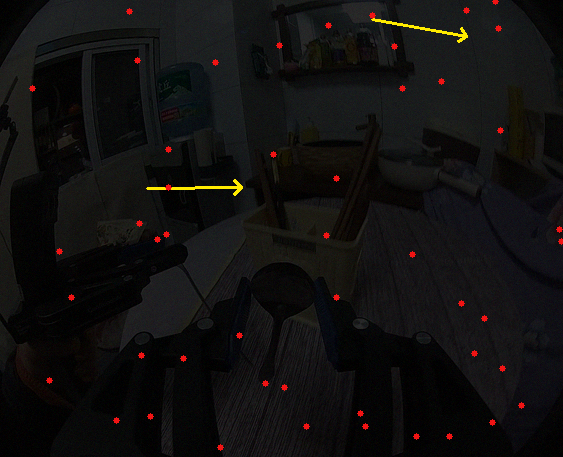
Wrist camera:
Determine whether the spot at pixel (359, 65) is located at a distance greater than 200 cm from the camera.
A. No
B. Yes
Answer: A.
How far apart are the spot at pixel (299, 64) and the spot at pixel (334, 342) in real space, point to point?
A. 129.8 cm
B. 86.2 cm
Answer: A.
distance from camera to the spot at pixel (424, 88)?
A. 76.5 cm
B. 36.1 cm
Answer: A.
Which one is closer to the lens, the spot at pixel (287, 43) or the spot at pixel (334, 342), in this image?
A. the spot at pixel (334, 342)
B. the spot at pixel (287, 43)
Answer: A.
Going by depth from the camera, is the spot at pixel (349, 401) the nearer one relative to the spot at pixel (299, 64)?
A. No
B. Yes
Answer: B.
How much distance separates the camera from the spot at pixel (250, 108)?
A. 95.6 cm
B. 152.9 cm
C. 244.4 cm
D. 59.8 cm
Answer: A.
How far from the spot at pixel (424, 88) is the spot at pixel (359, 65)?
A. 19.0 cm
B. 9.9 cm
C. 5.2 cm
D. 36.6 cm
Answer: D.
